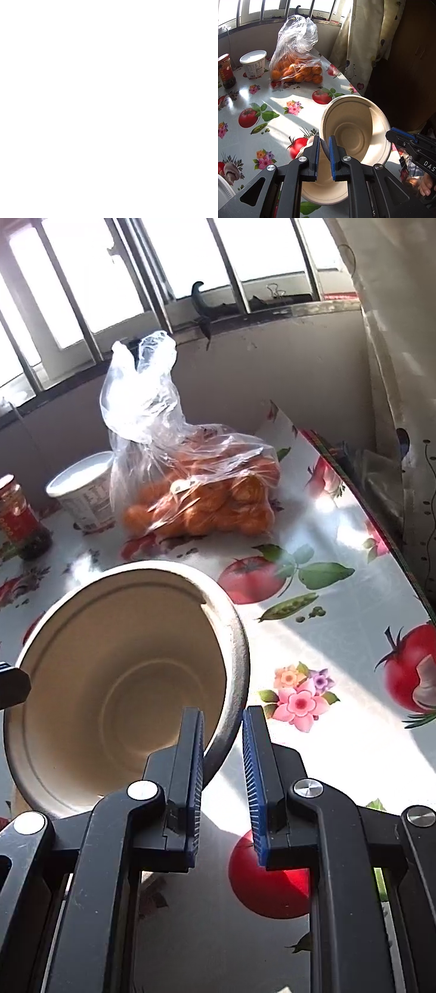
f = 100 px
Euclidean distance the surface at 248,119 to the white tub near 254,64: 20.8 centimeters
distance camera to the white tub near 254,64: 28.6 centimeters
camera-to-beige paper bowl near 354,134 distance: 18.5 centimeters
front-most of the surface at 366,37, the surface at 328,131: the surface at 328,131
closer to camera (the surface at 275,40 vs the surface at 248,119): the surface at 248,119
